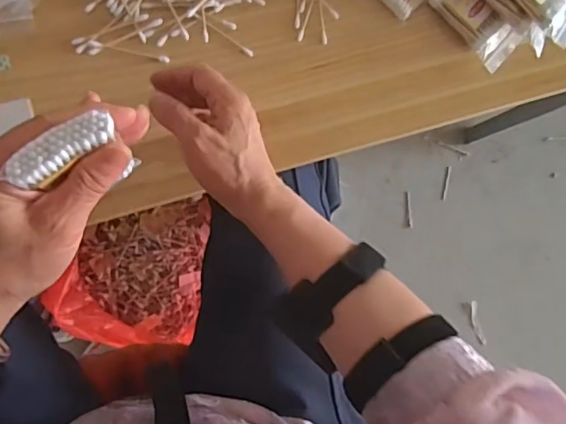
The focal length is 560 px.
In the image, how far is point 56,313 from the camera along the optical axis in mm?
806

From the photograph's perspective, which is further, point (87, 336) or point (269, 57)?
point (87, 336)

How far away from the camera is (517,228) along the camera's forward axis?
111.4 cm

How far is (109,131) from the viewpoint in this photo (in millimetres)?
290

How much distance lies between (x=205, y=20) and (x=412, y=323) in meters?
0.340

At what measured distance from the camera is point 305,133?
55.1 cm

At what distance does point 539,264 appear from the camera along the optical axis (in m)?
1.109

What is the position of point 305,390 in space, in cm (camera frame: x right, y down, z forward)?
(2.0, 15.6, 49.6)

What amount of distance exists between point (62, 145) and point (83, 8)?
0.947 feet

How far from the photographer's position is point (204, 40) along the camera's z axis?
0.528 meters

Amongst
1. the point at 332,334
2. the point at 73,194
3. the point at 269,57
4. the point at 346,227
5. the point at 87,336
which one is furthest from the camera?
the point at 346,227

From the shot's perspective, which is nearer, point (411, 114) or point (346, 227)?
point (411, 114)

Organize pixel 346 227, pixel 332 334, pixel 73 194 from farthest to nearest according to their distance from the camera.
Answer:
pixel 346 227 > pixel 332 334 > pixel 73 194

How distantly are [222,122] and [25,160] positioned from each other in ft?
0.505

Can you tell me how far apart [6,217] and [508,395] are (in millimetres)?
293

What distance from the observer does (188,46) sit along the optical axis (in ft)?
1.728

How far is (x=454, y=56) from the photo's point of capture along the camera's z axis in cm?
57.1

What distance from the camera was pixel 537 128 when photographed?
111.4 centimetres

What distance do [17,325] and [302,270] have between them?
0.287 metres

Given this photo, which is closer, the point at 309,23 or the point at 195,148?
the point at 195,148

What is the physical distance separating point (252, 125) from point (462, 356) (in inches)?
8.41

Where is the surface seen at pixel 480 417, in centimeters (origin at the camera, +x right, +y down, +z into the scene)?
(10.8, 11.2, 31.2)

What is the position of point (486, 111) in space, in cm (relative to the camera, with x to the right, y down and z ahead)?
(21.2, -10.6, 59.0)
